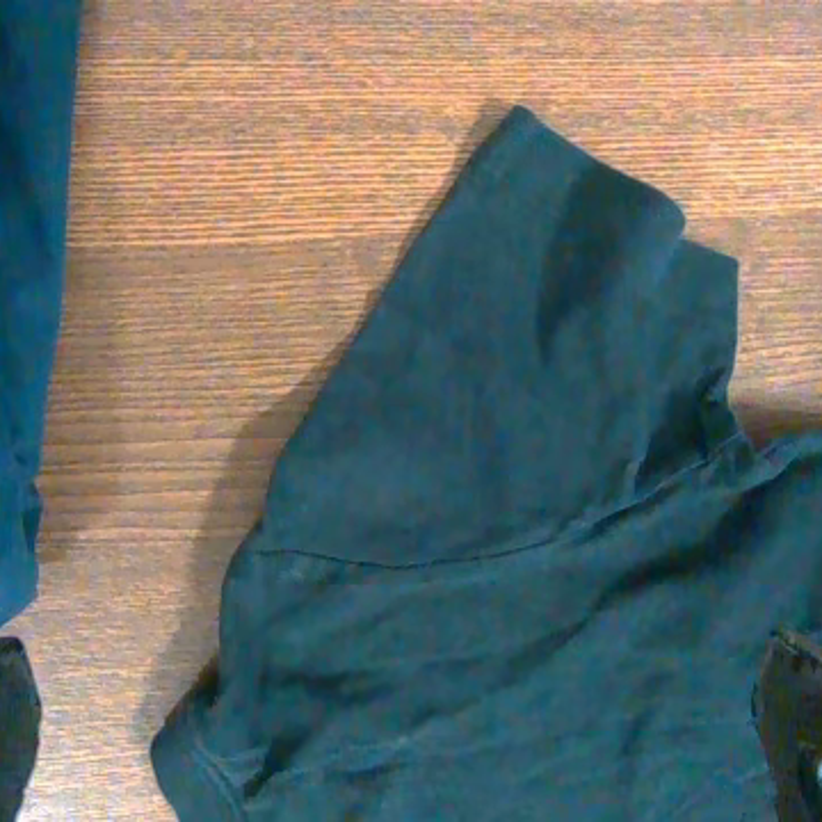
Measured from the fingertips, the dark garment located at (x=533, y=551) is 0.18 m away.
